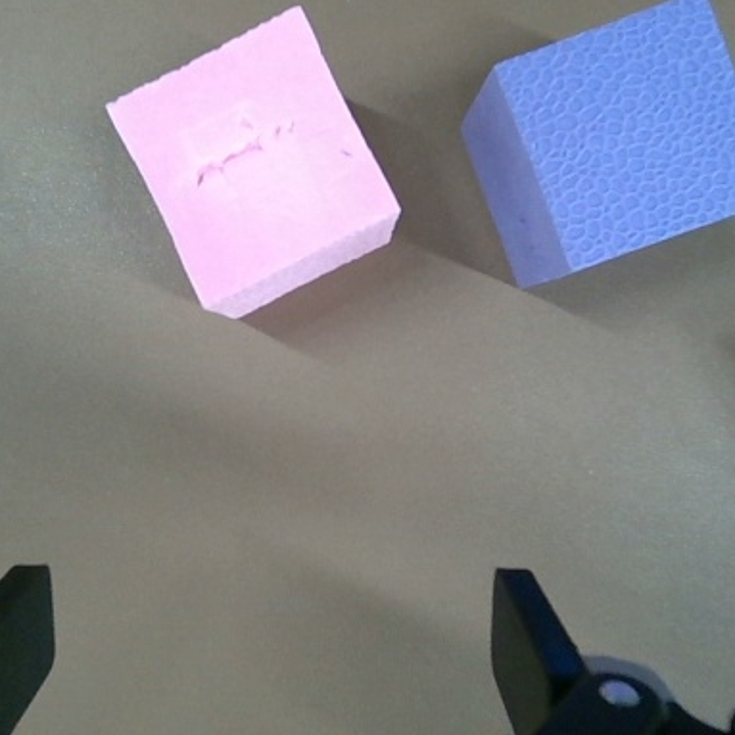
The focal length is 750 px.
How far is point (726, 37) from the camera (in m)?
0.254
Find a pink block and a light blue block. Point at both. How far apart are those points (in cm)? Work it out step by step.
Pink block: at (260, 167), depth: about 20.0 cm
Light blue block: at (613, 139), depth: about 19.6 cm
Gap in the image plane: about 9.4 cm
Depth gap = 20.0 - 19.6 = 0.4 cm
Straight-line distance = sqrt(gap in the image plane^2 + depth gap^2) = sqrt(9.4^2 + 0.4^2) = 9.4 cm
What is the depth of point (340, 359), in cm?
25.7
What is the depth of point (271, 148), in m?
0.200
